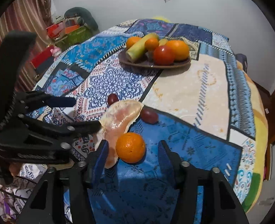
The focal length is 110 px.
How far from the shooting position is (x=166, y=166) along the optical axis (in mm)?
85

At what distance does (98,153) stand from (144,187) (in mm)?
72

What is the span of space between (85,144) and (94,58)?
28.3 centimetres

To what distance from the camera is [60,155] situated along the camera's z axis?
2.84 inches

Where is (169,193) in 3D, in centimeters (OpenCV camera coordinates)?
(4.1, 10.0, 10.4)

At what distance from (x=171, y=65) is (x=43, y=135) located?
9.73 inches

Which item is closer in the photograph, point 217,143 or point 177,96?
point 217,143

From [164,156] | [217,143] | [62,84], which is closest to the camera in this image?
[164,156]

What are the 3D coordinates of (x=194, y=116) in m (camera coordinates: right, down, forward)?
(0.095, 0.007, 0.166)

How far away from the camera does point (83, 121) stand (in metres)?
0.17

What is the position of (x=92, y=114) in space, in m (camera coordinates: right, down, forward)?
(-0.079, 0.003, 0.182)

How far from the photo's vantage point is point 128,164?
0.418ft

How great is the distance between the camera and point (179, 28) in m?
0.43

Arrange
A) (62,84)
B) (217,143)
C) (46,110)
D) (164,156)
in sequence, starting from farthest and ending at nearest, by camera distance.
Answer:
(62,84) → (46,110) → (217,143) → (164,156)

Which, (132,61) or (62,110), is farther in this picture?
(132,61)

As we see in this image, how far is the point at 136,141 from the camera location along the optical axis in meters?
0.12

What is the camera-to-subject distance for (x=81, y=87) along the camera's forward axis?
0.772 ft

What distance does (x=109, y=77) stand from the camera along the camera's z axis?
0.796 feet

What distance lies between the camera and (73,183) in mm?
51

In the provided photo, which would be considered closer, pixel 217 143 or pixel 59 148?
pixel 59 148

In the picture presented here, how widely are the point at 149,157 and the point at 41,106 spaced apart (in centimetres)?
17.1

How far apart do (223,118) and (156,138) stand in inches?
5.29

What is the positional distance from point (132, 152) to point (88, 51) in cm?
37.4
